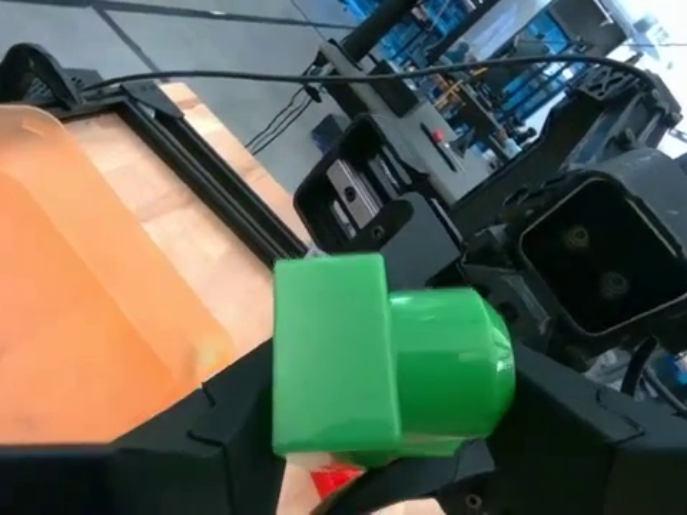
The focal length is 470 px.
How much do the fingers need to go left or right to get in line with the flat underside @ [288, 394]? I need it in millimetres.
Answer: For the flat underside: 17mm to the left.
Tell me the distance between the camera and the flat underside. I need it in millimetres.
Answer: Approximately 70mm.
